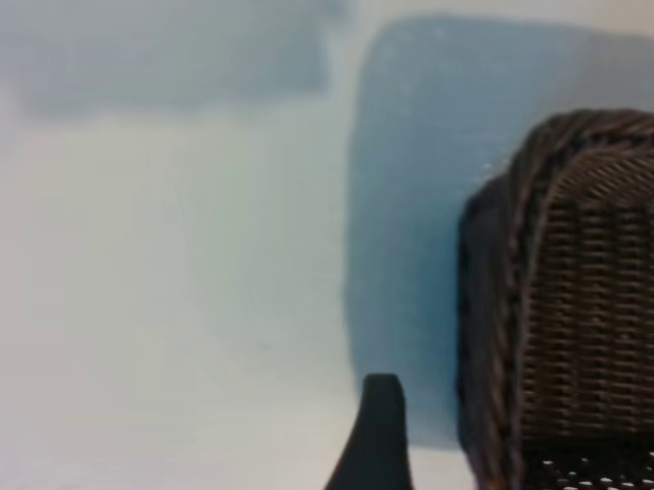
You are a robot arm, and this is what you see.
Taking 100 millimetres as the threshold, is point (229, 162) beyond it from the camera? yes
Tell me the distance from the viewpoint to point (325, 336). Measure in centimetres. 28.4 centimetres
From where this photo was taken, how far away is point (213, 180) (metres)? 0.260 metres
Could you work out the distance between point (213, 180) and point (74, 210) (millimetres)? 65 millimetres
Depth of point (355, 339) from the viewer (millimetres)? 288 millimetres
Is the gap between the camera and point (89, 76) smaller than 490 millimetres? yes
